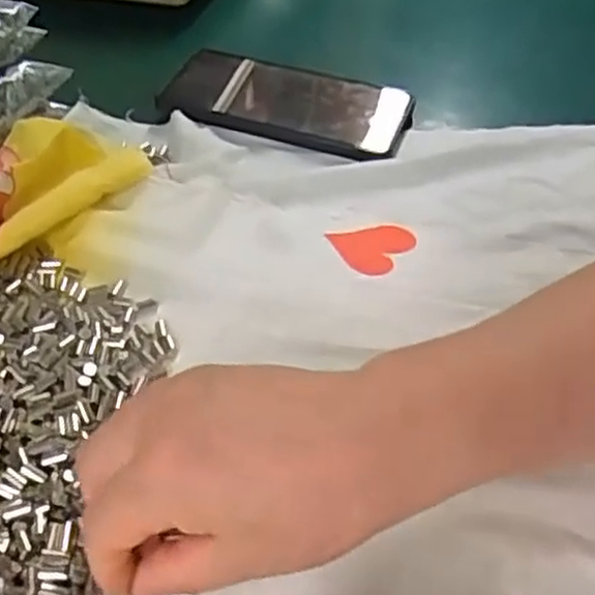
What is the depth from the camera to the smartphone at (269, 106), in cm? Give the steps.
Edges: (169, 82), (406, 131)
Physical size parallel to the image plane ~ 16.4 cm
Size in the image = sqrt((406 - 169)**2 + (131 - 82)**2) = 242 px
Focal length ~ 780 px
Depth = focal length * physical size / size in the image = 780 * 16.4 / 242 = 52.9 cm
